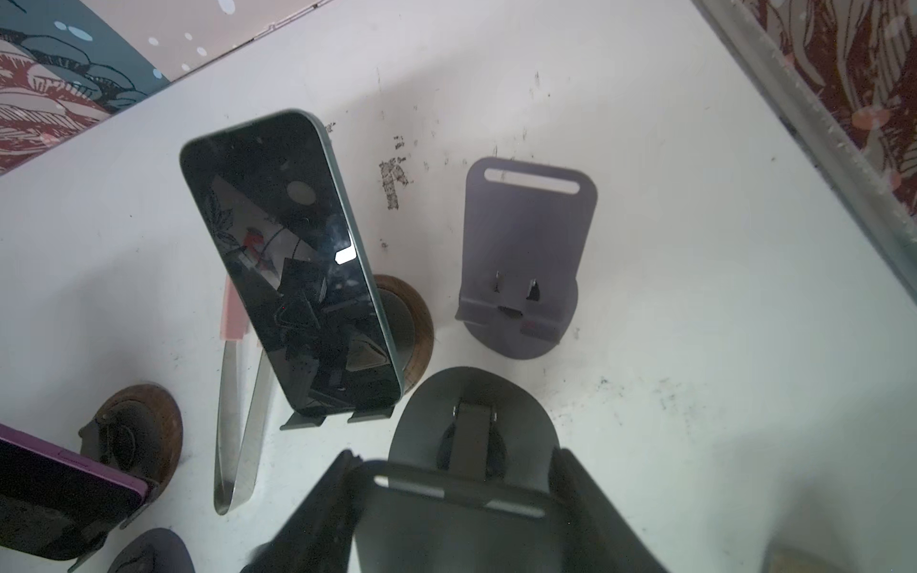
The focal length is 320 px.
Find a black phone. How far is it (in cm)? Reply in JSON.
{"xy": [262, 177], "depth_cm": 14.5}
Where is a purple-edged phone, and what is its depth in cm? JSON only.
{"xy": [84, 512], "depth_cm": 21.4}
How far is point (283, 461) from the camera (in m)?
0.24
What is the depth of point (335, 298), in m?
0.16
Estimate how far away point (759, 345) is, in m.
0.20
